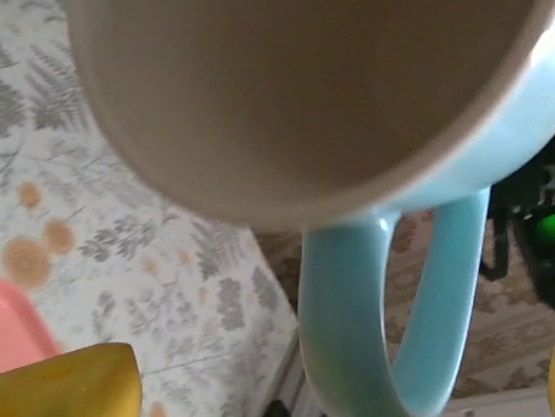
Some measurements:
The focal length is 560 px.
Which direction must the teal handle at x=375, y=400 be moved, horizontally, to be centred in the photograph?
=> Left
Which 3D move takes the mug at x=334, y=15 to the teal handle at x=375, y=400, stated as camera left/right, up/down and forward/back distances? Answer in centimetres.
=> Right by 1 cm; down by 7 cm; back by 5 cm
